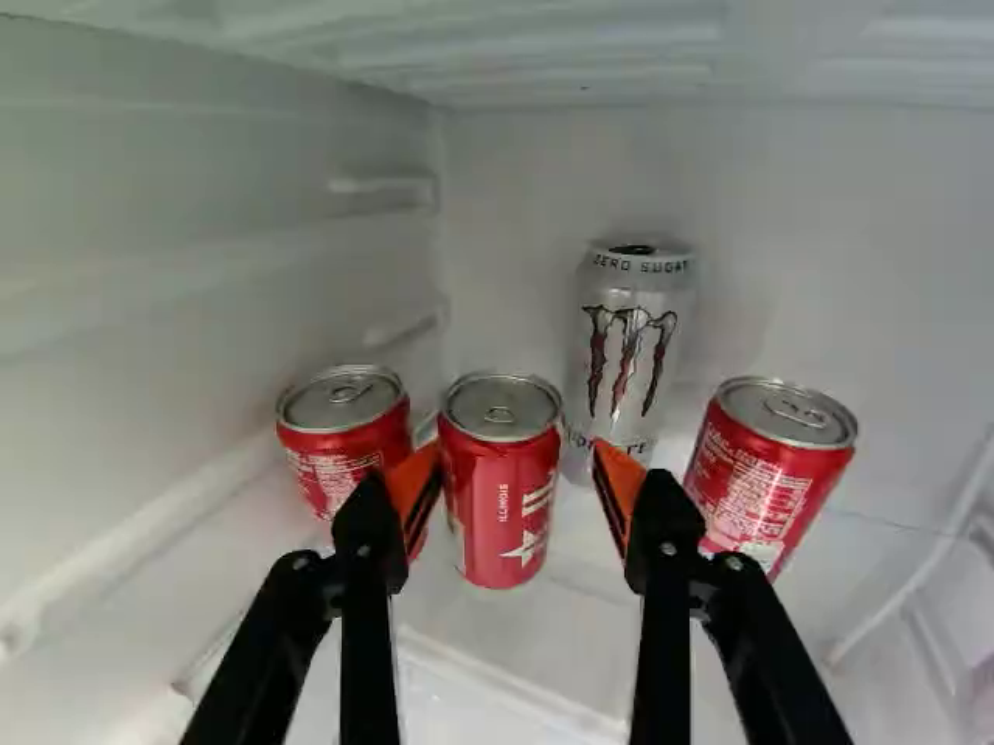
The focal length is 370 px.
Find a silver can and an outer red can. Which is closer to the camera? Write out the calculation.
Silver can: pixel (629, 334), depth ≈ 19.0 cm
Outer red can: pixel (337, 449), depth ≈ 15.2 cm
Depths: 15.2 < 19.0
Closer: outer red can
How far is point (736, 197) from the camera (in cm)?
20.6
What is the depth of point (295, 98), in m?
0.156
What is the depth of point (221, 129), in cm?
13.2
